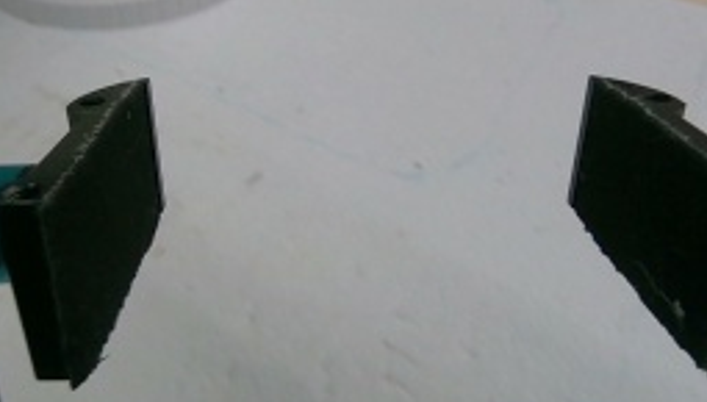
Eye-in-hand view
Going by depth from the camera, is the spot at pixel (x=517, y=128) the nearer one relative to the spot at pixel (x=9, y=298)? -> no
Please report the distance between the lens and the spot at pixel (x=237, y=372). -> about 18.2 cm
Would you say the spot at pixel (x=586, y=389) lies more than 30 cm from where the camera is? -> no
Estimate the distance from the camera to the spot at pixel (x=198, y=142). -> about 24.2 cm
